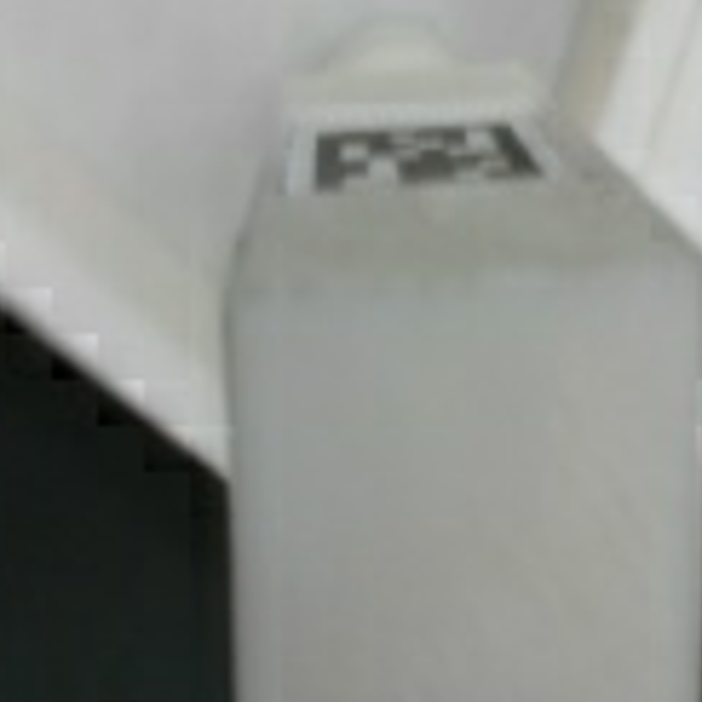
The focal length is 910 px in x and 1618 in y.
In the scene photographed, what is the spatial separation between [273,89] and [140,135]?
0.021 meters

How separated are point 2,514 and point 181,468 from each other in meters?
0.030

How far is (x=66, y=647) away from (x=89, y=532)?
0.041 feet

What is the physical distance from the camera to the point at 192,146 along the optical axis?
0.476 feet

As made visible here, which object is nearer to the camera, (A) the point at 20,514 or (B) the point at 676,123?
(B) the point at 676,123

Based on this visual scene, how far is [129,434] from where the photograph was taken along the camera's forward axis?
15.3 cm

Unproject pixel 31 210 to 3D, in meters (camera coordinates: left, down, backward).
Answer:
(0.043, -0.011, -0.124)

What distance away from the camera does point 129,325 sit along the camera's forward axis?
0.122 meters

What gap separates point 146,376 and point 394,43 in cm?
4.9

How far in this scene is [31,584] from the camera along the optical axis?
0.157 m

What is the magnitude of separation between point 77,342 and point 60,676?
0.167ft

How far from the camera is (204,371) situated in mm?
124

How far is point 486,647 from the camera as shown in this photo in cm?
5.6

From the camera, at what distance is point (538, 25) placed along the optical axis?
0.143 m

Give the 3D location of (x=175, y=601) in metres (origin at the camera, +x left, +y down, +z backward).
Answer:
(0.030, 0.024, -0.157)

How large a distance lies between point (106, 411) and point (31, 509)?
1.6 centimetres

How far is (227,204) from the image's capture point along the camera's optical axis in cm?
14.7

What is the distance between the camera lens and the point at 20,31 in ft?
0.467

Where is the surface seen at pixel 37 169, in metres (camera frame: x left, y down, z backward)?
(0.046, -0.015, -0.136)

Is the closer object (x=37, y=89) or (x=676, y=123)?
(x=676, y=123)
